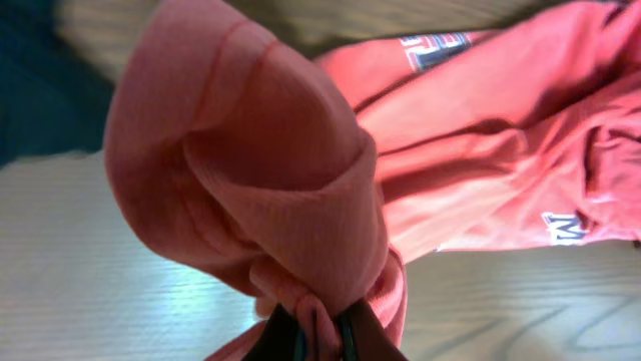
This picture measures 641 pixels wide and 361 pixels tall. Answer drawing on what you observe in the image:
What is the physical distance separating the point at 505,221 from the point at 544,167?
0.173 ft

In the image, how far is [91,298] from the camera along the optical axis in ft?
0.68

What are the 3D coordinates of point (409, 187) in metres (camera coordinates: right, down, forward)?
(0.064, 0.005, 0.242)

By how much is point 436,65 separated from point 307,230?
214 mm

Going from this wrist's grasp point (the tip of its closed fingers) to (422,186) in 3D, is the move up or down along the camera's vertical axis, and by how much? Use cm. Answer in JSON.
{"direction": "up", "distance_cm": 3.0}

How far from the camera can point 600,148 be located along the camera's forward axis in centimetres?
25.9

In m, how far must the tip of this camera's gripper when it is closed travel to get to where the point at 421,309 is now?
0.23

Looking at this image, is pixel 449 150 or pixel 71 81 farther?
pixel 449 150

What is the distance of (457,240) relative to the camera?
270 millimetres

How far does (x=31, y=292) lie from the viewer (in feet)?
0.65

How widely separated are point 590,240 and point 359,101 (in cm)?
26.0

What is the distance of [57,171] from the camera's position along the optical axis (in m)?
0.19

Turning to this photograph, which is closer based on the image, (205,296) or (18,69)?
(18,69)

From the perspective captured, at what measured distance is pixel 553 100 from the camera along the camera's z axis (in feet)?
0.88

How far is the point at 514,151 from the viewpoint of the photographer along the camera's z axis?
0.26 meters

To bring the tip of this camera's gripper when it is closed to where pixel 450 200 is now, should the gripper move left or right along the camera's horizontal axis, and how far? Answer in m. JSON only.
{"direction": "right", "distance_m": 0.096}

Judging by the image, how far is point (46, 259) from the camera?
197mm

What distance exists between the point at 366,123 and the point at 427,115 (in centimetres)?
5.2

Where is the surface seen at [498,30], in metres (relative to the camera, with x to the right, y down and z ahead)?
(0.141, -0.120, 0.259)

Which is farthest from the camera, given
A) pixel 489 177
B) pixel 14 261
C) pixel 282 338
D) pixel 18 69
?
pixel 489 177

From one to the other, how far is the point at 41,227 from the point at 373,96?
0.744ft

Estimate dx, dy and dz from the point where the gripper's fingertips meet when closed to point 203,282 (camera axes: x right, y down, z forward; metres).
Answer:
(-0.083, 0.037, 0.132)

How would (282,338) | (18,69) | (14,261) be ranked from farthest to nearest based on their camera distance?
(14,261) > (18,69) > (282,338)

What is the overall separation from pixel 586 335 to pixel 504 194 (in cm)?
24.4

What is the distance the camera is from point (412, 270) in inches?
10.89

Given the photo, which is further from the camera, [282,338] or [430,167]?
[430,167]

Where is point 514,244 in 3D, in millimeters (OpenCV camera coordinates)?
(169, 56, 286)
